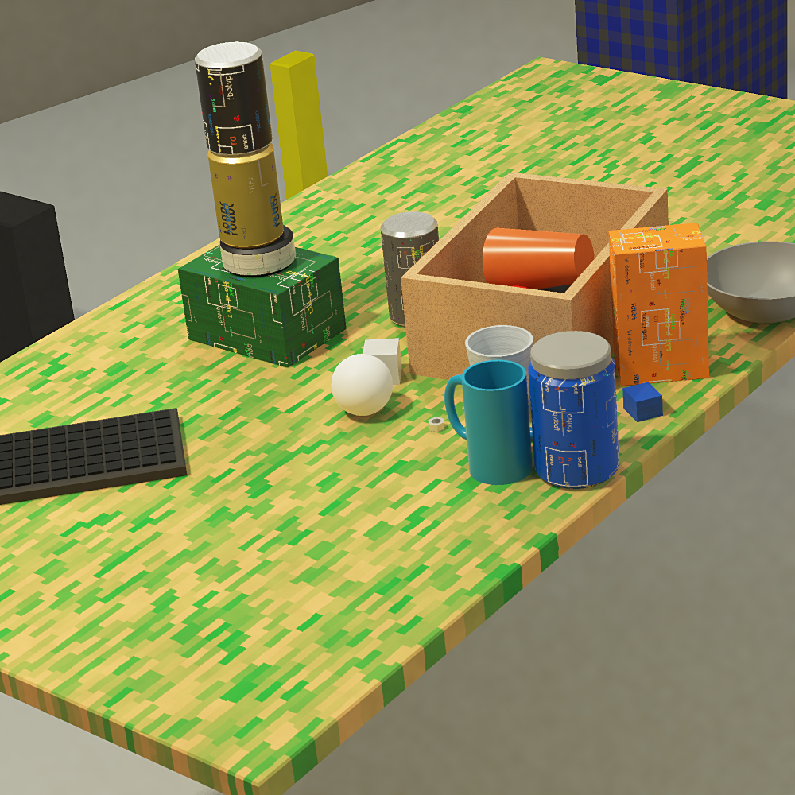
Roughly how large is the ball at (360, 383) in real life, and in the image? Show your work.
Physical span ≈ 6.6 cm
Endpoints: (348, 357), (375, 412)
Apparent span = sqrt((375 - 348)^2 + (412 - 357)^2) = 61 px
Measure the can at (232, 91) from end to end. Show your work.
Physical span ≈ 12.6 cm
Endpoints: (226, 42), (240, 156)
Apparent span = sqrt((240 - 226)^2 + (156 - 42)^2) = 115 px
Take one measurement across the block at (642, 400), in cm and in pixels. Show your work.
Physical span ≈ 4.0 cm
Endpoints: (638, 384), (647, 419)
Apparent span = sqrt((647 - 638)^2 + (419 - 384)^2) = 36 px
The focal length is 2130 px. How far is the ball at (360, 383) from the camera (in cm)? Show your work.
Depth = focal length * physical span / apparent span = 2130 * 6.6 / 61 = 230.5 cm
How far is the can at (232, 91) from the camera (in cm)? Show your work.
Depth = focal length * physical span / apparent span = 2130 * 12.6 / 115 = 233.4 cm
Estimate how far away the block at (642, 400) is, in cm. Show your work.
Depth = focal length * physical span / apparent span = 2130 * 4.0 / 36 = 236.7 cm
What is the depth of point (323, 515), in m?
2.140
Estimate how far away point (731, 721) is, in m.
3.110
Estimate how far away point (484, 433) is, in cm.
213.6
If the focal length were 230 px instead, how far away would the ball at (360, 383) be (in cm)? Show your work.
Depth = focal length * physical span / apparent span = 230 * 6.6 / 61 = 24.9 cm
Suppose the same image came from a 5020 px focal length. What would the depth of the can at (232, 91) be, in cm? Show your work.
Depth = focal length * physical span / apparent span = 5020 * 12.6 / 115 = 550.0 cm
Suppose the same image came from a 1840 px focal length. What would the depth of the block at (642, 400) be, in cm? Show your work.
Depth = focal length * physical span / apparent span = 1840 * 4.0 / 36 = 204.4 cm
